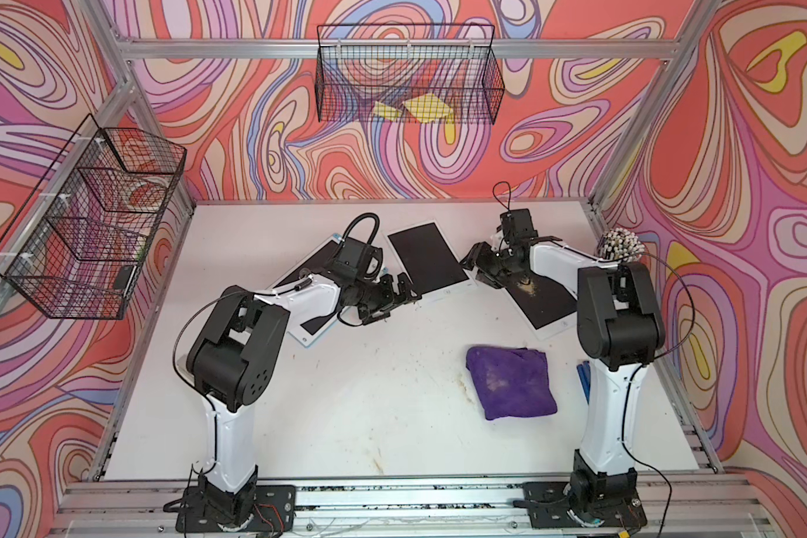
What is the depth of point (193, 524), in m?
0.728
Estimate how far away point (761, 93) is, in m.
0.738
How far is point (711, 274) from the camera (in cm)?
84.7
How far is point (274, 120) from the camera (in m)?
1.074
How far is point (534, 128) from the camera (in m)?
1.103
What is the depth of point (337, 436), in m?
0.838
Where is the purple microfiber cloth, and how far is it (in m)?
(510, 381), 0.849 m
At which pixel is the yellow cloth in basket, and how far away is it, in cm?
(426, 107), 92.5 cm
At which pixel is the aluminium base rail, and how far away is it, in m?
(473, 526), 0.742 m
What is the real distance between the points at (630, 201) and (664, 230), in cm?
16.2
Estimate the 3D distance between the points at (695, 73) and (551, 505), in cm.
91.2
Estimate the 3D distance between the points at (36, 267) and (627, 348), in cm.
87.6
